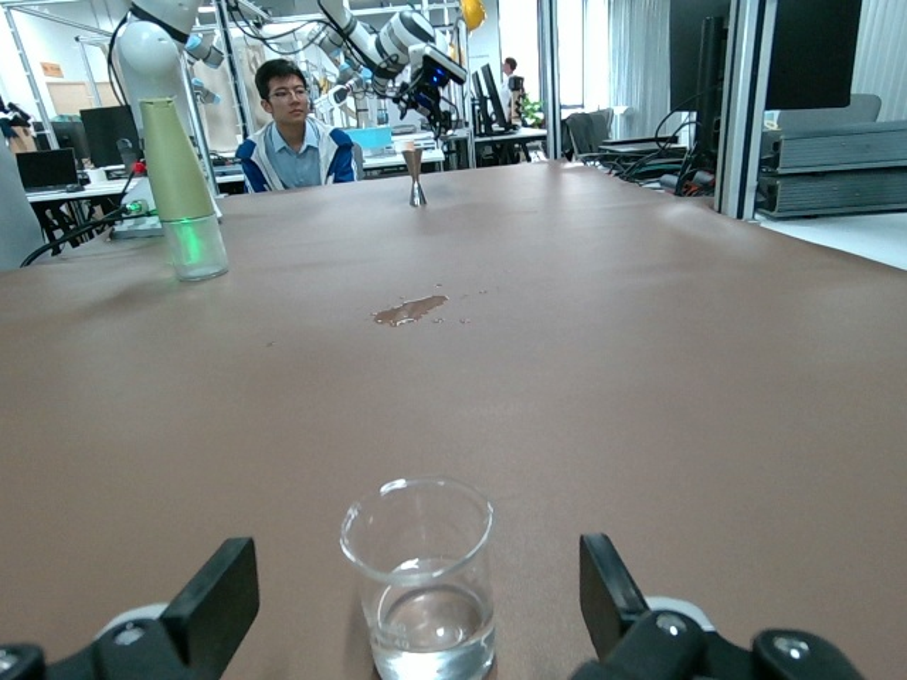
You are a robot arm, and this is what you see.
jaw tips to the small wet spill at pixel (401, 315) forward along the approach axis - 15 inches
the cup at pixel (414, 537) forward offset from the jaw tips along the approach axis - 3 inches
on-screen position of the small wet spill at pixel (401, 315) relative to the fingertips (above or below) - above
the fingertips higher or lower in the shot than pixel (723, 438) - lower
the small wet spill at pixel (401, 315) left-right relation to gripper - left
